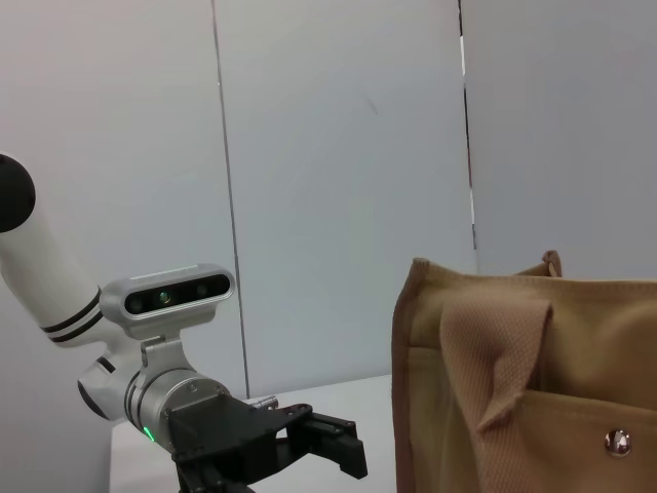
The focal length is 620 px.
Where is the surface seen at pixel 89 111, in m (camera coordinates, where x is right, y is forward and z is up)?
(-0.324, 0.827, 0.180)

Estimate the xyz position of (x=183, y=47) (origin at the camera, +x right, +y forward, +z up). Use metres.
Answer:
(-0.210, 0.864, 0.276)

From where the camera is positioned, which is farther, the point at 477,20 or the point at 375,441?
the point at 477,20

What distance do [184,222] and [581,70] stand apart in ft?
1.872

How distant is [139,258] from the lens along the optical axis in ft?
2.793

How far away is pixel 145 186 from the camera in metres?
0.851

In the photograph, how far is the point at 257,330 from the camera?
2.977 ft

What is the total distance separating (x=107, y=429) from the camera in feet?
2.669

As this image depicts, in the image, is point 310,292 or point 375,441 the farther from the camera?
point 310,292

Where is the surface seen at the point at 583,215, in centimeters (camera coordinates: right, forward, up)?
(33.5, 84.5, 4.4)

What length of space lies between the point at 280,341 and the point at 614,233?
48.0 centimetres

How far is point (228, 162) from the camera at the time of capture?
2.899ft

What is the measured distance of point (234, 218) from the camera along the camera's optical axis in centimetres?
89.1

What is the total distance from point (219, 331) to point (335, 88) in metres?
0.395

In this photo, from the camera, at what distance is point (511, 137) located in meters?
0.933

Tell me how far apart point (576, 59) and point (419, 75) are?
234 mm

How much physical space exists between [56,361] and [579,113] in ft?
2.453

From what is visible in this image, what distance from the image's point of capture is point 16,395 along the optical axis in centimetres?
77.9

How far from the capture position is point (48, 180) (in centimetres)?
81.3

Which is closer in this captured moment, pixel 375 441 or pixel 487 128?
pixel 375 441

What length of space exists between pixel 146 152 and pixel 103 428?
1.209 ft
